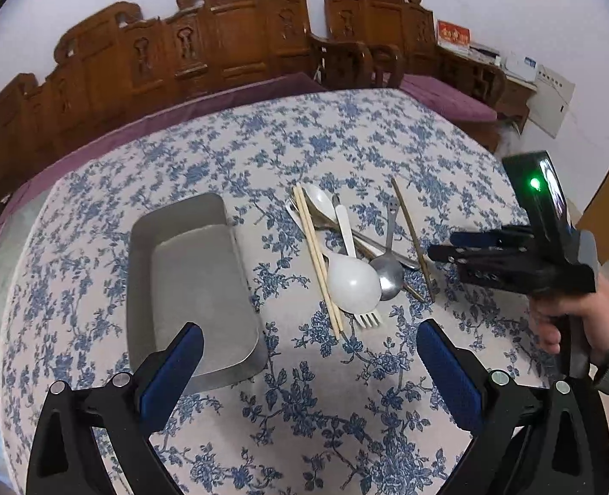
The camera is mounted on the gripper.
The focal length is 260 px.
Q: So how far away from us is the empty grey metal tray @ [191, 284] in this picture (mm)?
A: Roughly 279 mm.
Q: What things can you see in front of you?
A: I can see a grey tray, spoons, a fork, chopsticks, a patterned tablecloth, wooden seating, and a hand holding a black gripper device.
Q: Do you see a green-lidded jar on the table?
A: No, there is no green-lidded jar on the table.
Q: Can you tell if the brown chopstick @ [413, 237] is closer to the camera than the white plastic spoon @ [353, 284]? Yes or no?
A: No.
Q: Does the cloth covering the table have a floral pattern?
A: Yes, the tablecloth has a floral pattern.
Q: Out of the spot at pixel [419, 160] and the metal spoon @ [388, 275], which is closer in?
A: The metal spoon @ [388, 275].
